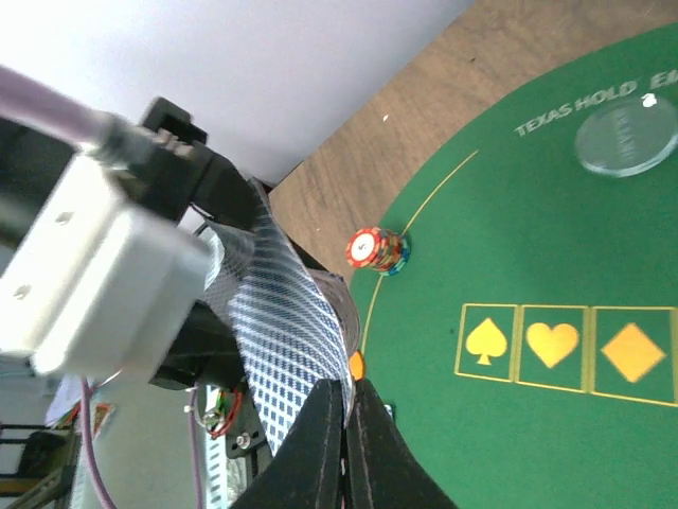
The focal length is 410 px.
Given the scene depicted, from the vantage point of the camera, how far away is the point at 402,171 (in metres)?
0.44

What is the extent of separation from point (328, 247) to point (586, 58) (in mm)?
297

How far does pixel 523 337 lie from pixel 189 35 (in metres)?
0.49

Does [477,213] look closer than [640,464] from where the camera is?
No

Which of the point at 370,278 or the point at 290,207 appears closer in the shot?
the point at 370,278

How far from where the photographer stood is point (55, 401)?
0.86 meters

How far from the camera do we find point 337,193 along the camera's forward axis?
1.640 feet

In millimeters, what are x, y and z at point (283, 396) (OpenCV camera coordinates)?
(-14, 38, 111)

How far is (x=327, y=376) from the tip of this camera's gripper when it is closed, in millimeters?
8

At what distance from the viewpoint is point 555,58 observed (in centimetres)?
36.1

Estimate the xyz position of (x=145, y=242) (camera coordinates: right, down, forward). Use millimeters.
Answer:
(-43, -3, 92)

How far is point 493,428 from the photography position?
282 millimetres

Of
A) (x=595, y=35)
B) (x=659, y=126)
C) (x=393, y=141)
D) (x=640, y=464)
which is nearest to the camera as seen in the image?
(x=640, y=464)

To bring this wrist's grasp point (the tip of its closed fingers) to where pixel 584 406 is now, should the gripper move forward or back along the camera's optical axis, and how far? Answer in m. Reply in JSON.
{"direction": "forward", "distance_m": 0.156}

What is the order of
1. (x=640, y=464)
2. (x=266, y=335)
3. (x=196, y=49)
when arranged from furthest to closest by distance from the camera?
(x=196, y=49) > (x=640, y=464) > (x=266, y=335)

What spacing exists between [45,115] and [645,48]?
389mm

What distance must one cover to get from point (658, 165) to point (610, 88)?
80mm

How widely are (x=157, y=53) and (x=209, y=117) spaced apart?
0.10m

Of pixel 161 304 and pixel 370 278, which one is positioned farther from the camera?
pixel 370 278

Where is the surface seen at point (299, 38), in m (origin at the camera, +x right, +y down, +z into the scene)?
(-0.048, -0.275, 0.524)

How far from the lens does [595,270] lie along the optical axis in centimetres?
27.5

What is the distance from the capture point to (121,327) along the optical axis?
9.4 centimetres

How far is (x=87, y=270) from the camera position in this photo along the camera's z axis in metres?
0.09

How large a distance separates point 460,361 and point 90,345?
0.909 ft

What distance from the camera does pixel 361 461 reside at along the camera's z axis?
62 mm

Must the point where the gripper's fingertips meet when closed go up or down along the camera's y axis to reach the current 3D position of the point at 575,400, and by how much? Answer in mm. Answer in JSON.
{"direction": "down", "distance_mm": 56}

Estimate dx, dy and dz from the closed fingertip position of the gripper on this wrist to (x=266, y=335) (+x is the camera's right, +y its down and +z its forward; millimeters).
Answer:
(-23, -10, 29)
